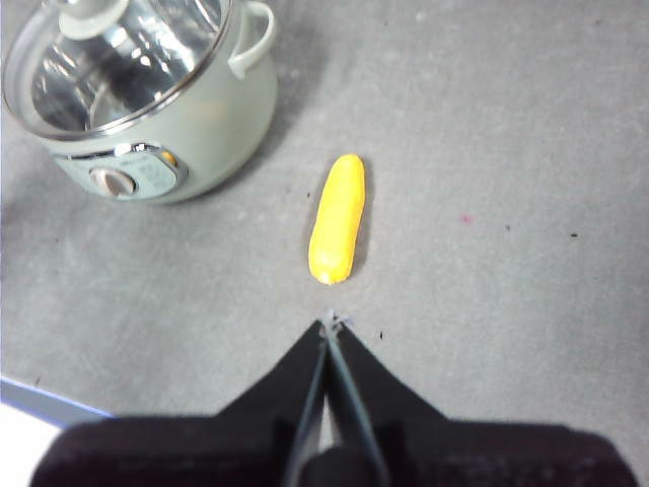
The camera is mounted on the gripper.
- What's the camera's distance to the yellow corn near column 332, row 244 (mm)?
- about 408 millimetres
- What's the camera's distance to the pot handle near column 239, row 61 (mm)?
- about 406 millimetres
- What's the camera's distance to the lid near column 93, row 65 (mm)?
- about 497 millimetres
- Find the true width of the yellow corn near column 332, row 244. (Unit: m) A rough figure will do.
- about 0.04 metres
